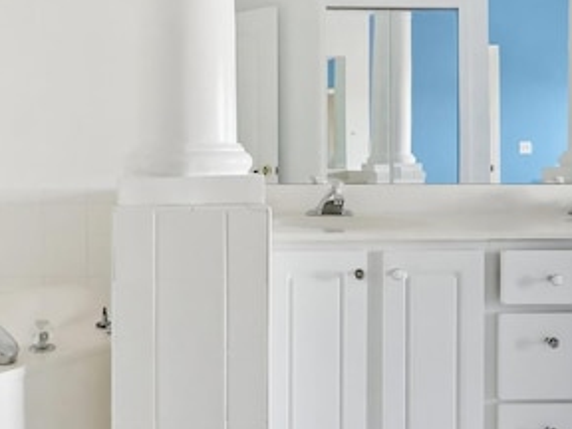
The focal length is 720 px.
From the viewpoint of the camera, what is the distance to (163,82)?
5.27ft

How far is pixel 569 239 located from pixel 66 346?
128cm

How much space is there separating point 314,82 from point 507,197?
0.77m

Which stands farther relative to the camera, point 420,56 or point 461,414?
point 420,56

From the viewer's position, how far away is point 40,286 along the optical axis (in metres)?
2.32

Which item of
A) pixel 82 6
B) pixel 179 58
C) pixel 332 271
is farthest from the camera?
pixel 82 6

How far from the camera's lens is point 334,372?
6.19 feet

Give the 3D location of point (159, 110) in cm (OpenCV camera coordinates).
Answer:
(-29, -24, 161)

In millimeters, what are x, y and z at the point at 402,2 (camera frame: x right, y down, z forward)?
(386, -719, 2479)

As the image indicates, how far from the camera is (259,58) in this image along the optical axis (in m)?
2.44

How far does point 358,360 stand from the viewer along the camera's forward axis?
190 centimetres

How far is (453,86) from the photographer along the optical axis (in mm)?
2538

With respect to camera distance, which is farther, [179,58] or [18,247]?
[18,247]

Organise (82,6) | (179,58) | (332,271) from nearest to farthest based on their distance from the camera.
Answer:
(179,58) → (332,271) → (82,6)

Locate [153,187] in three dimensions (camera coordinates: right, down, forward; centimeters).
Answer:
(-28, -6, 147)

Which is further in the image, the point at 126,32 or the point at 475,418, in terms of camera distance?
the point at 126,32

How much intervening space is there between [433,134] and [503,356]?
864mm

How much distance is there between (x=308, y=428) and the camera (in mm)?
1889

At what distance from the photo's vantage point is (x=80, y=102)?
92.4 inches

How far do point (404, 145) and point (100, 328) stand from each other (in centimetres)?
124

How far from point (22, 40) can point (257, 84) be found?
0.81 metres

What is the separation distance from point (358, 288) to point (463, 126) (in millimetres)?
931

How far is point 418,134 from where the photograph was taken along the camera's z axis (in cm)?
254
